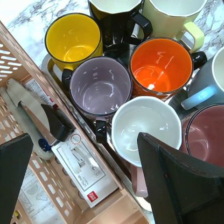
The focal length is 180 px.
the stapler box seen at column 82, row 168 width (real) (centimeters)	5
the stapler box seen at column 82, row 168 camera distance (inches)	11
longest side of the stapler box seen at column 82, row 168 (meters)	0.10
